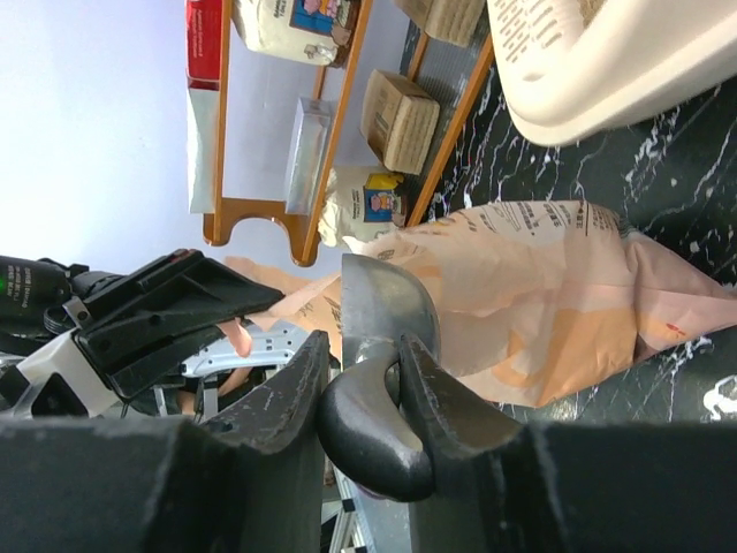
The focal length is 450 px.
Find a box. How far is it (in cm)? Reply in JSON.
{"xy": [400, 114], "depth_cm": 58.7}
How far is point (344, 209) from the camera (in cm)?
63.8
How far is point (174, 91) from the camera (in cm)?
73.1
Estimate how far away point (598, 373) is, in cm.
29.6
